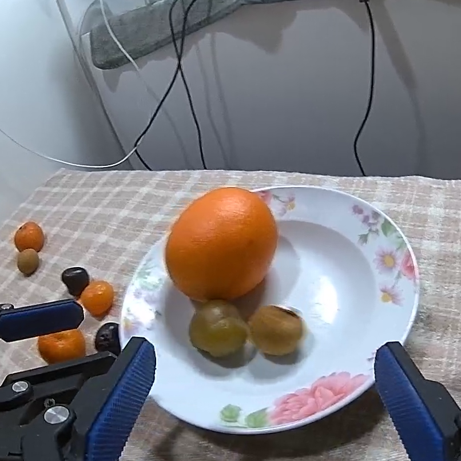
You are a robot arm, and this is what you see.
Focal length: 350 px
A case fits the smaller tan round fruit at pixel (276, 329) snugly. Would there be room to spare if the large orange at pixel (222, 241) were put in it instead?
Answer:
no
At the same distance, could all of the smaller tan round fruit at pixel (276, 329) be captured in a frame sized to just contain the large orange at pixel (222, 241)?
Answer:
yes
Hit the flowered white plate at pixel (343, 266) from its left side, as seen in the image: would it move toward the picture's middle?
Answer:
no
